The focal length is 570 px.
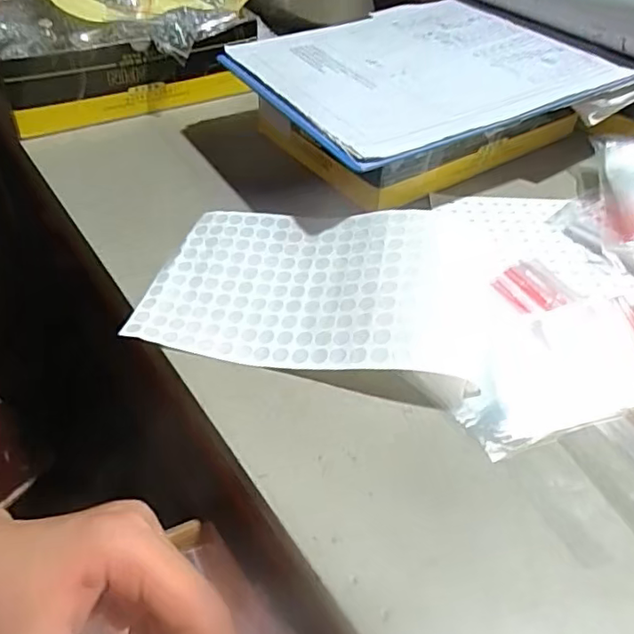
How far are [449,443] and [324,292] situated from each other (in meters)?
0.118

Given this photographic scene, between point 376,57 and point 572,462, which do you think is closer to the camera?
point 572,462

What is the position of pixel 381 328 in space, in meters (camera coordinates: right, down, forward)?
(0.036, 0.006, 0.330)

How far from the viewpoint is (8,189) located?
3.979ft

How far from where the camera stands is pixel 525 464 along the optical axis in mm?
303

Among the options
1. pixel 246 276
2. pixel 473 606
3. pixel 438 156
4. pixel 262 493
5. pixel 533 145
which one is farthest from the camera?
pixel 533 145

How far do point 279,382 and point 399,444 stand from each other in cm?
7.4

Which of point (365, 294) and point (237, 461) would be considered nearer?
point (237, 461)

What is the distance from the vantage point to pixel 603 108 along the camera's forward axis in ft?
1.482

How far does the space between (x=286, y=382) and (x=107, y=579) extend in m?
0.140

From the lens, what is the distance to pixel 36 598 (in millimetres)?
211

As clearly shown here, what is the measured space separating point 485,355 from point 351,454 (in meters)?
0.096

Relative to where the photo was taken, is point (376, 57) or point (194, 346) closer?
point (194, 346)

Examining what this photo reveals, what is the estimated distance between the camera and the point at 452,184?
19.33 inches

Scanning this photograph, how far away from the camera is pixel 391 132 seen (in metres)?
0.387

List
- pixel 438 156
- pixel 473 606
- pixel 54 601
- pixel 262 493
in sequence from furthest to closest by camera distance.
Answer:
pixel 438 156 > pixel 262 493 > pixel 473 606 > pixel 54 601

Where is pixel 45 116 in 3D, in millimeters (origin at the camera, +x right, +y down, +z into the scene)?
(-257, -191, 516)

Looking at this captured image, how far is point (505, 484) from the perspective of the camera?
11.61 inches

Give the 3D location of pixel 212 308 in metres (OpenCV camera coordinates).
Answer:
(-0.068, -0.006, 0.366)

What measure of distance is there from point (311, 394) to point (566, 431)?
13.7 cm

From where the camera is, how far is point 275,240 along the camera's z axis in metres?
0.398

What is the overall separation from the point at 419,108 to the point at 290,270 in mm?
156

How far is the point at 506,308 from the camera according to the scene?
1.179 ft
